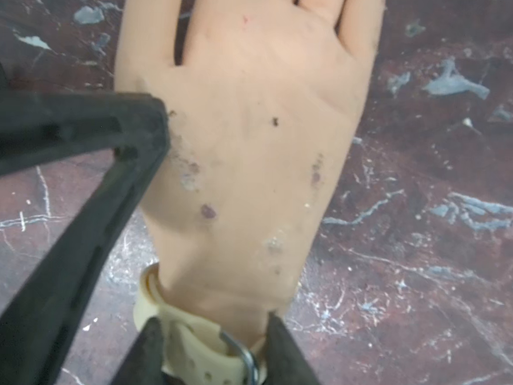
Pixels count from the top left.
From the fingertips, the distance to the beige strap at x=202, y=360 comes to 9 millimeters.
